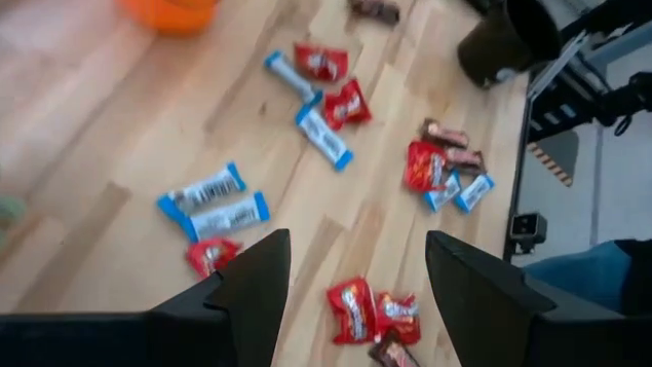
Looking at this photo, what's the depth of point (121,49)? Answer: It's roughly 36.9 cm from the lens.
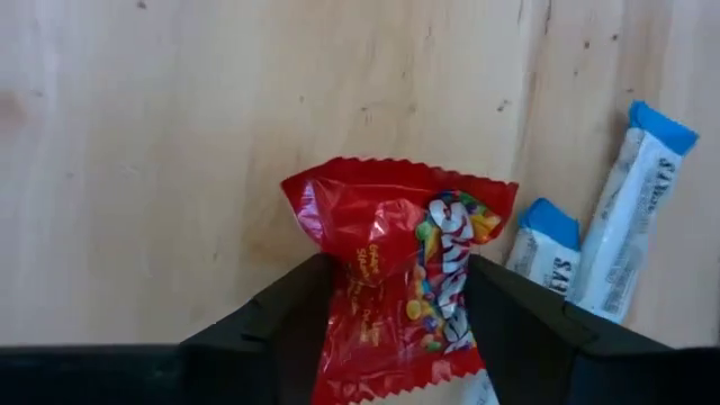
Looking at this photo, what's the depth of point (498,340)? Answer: It's roughly 8.2 cm from the lens.
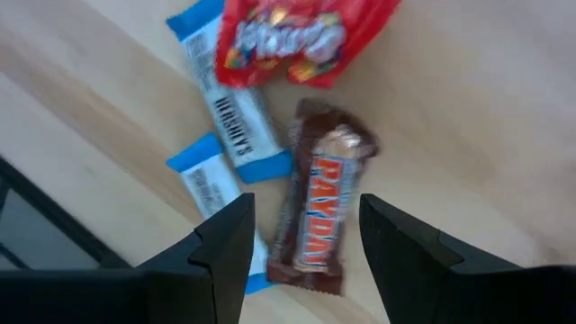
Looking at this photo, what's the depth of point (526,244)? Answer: It's roughly 13.5 cm from the lens.
